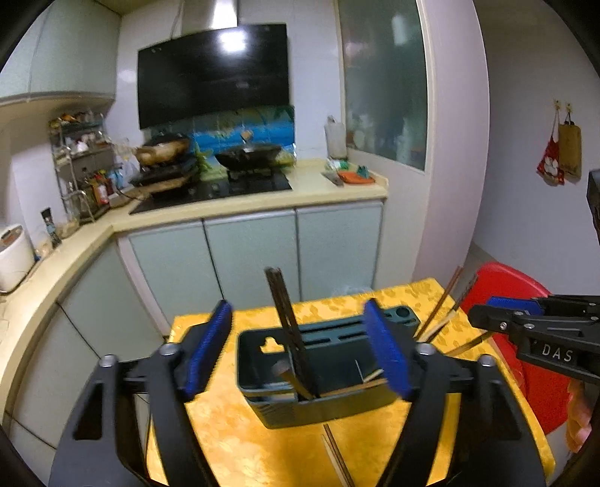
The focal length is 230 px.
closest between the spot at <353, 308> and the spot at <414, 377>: The spot at <414, 377>.
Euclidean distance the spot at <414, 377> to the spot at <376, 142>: 1.070 meters.
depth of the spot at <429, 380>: 0.062 meters.
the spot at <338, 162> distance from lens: 1.230 meters.
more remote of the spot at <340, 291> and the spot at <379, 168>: The spot at <340, 291>.
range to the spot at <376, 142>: 0.944 meters.
